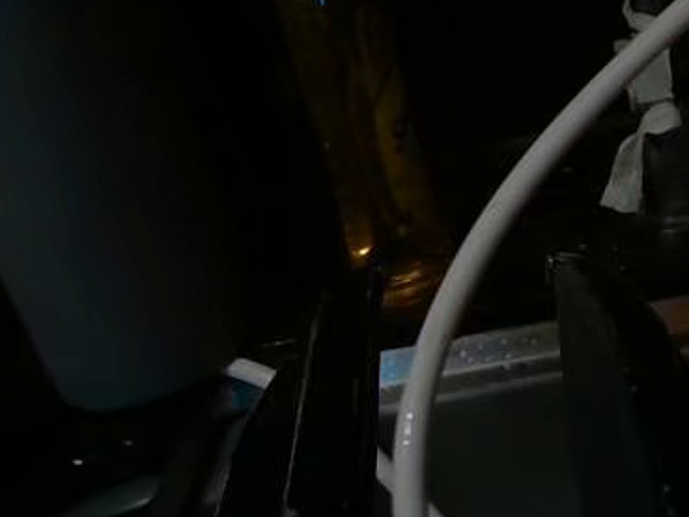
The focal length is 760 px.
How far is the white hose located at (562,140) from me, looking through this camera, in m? The white hose located at (562,140) sits about 0.198 m away.
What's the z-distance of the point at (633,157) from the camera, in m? About 0.360 m from the camera.
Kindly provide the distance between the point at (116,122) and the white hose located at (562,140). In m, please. Best guess: 0.209 m.
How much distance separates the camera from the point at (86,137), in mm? The point at (86,137) sits about 328 mm away.
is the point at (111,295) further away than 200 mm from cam yes
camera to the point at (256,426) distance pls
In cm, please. About 7.7 cm.
